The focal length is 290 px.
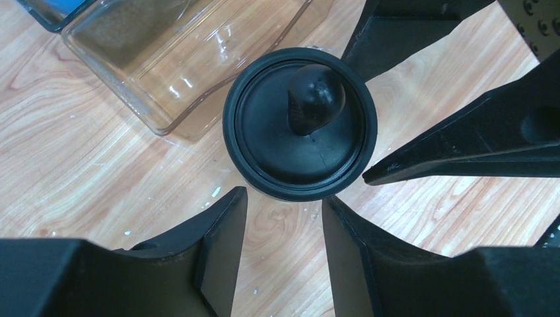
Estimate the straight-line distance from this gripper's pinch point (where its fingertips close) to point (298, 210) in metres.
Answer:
0.070

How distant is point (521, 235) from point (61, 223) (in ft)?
1.154

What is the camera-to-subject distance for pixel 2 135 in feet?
0.676

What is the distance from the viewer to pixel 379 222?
0.219m

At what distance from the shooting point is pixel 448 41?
0.236 metres

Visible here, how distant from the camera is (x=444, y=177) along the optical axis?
0.226m

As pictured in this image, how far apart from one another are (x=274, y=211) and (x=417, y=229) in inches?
4.41

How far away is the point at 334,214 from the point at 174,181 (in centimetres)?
14.4

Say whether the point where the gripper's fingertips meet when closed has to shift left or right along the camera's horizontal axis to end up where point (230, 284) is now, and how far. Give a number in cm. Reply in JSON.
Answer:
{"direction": "left", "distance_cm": 2.1}

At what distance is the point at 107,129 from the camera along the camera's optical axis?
0.693ft

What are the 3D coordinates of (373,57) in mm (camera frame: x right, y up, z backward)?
(41, 49, -132)

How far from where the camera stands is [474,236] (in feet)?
0.732

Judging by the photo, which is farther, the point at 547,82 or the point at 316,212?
the point at 316,212

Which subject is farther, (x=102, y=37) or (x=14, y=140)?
(x=14, y=140)

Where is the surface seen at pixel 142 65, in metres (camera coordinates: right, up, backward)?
(-0.109, 0.073, -0.216)

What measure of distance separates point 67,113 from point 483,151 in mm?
256

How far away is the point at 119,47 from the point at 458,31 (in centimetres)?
27.1

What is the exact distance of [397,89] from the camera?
0.753 feet

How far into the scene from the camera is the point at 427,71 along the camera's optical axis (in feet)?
0.763

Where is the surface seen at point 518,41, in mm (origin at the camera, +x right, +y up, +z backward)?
(200, 102, -241)

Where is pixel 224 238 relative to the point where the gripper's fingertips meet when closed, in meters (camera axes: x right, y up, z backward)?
(-0.021, -0.008, 0.049)

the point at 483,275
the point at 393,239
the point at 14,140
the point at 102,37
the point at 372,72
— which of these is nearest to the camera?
the point at 483,275

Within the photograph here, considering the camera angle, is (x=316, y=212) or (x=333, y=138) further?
(x=316, y=212)

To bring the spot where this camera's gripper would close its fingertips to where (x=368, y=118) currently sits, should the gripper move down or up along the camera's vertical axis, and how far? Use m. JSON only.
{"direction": "up", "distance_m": 0.034}

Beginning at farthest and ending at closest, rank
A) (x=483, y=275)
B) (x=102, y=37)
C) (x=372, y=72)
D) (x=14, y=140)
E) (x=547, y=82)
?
(x=14, y=140), (x=102, y=37), (x=372, y=72), (x=547, y=82), (x=483, y=275)

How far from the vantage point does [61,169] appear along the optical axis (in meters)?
0.207

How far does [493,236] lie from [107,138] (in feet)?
1.011
